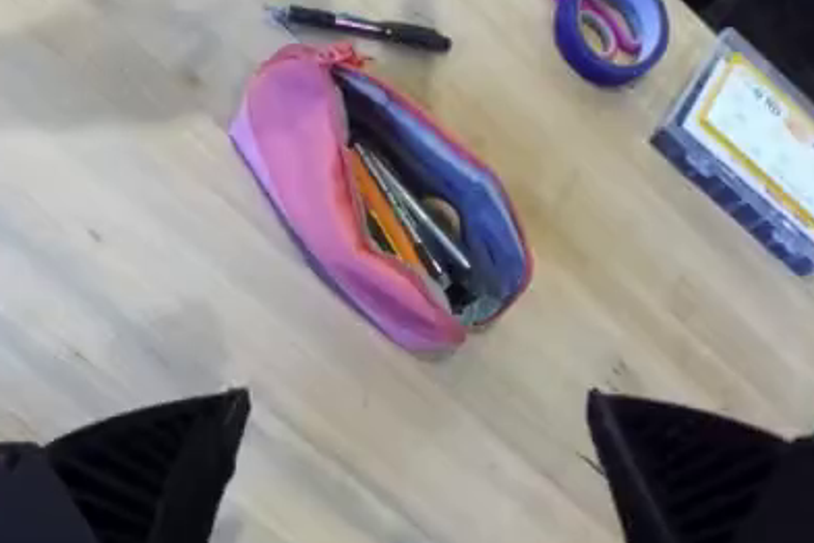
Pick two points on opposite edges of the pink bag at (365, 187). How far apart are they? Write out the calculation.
True size ≈ 22.4 cm
Edges: (250, 83), (502, 310)
Size in pixels = √((502 - 250)² + (310 - 83)²) = 339 px
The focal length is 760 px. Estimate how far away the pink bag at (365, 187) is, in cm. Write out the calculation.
Distance from the camera = focal length · true size / size in pixels = 760 · 22.4 / 339 = 50.2 cm
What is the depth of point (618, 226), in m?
0.621
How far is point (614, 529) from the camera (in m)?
0.557
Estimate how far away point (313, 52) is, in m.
0.455
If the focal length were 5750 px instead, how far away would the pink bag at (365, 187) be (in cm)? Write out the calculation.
Distance from the camera = focal length · true size / size in pixels = 5750 · 22.4 / 339 = 379.9 cm
